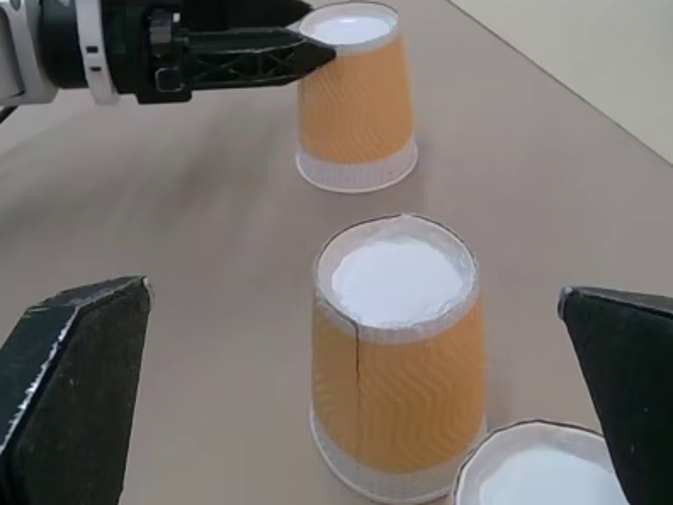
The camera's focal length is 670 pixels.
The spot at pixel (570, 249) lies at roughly 343 millimeters from the camera.
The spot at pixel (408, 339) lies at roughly 203 millimeters from the camera.
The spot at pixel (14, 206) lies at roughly 390 millimeters from the camera.
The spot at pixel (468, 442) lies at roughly 239 millimeters from the camera.
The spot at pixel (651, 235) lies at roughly 348 millimeters from the camera.
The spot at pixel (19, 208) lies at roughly 390 millimeters from the camera.
